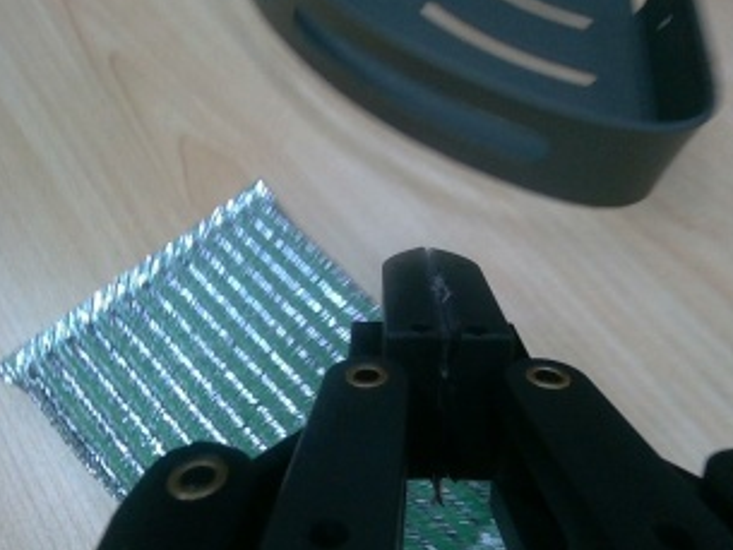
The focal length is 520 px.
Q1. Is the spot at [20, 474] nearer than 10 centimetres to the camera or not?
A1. nope

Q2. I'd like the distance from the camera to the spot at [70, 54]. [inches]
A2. approximately 8.5 inches

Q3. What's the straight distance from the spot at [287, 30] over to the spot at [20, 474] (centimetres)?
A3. approximately 18.2 centimetres

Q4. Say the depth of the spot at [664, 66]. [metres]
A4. approximately 0.217 metres

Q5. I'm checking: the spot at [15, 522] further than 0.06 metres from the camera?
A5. yep

